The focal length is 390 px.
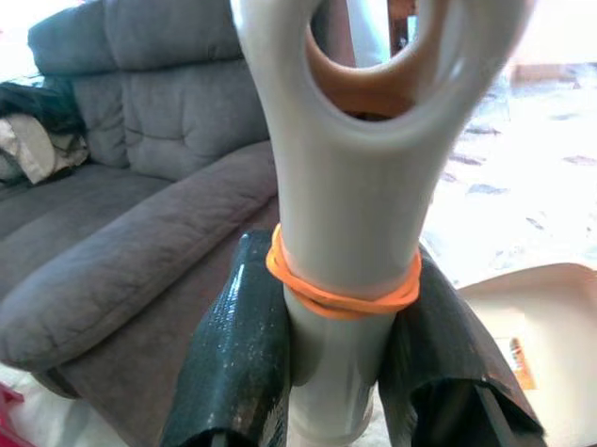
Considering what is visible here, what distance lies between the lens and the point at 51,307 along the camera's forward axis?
21.35 inches

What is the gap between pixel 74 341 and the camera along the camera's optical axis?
532 mm

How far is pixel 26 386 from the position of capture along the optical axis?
116.6 cm

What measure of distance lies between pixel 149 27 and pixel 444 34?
1044 mm

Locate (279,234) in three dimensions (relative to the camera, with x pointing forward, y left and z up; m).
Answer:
(0.063, 0.003, -0.002)

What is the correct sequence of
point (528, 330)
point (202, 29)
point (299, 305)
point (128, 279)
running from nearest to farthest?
point (299, 305)
point (528, 330)
point (128, 279)
point (202, 29)

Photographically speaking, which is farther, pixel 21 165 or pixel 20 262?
pixel 21 165

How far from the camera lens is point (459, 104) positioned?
0.06 metres

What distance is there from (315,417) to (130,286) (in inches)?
22.03

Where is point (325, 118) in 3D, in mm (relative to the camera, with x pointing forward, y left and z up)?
(62, -4, 17)

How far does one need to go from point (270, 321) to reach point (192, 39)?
0.93 meters

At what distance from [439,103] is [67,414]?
1.28 meters

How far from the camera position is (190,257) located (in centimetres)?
64.8

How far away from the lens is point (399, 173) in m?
0.07

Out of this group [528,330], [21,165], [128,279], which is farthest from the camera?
[21,165]

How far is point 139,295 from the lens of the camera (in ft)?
1.93

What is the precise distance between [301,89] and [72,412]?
4.161 ft

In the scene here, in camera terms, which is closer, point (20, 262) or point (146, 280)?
point (146, 280)

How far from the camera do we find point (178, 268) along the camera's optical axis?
0.63m

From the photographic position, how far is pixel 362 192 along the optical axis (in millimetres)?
68

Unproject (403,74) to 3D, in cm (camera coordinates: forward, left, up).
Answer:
(6.7, -1.8, 2.6)

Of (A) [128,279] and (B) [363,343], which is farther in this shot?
(A) [128,279]

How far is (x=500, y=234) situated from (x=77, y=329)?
1207mm
